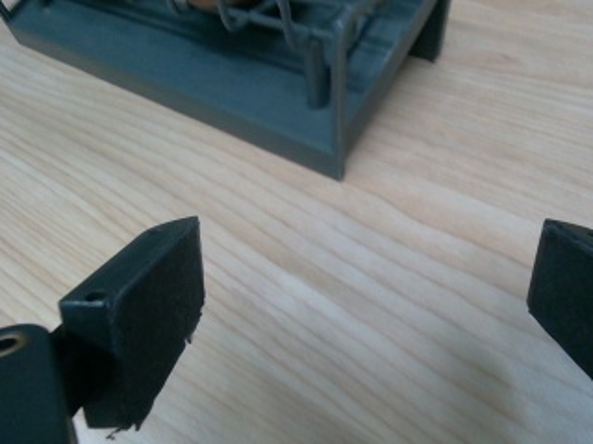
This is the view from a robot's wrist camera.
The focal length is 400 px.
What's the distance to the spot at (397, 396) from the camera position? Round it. 0.10 m
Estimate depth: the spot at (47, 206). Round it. 0.16 m
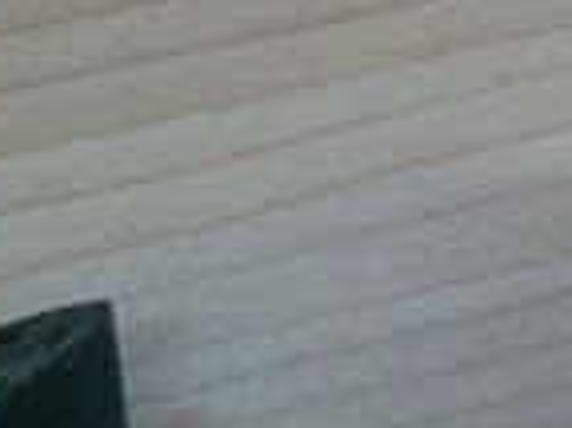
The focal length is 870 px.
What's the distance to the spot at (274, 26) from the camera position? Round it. 0.14 m
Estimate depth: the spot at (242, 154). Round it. 0.13 m
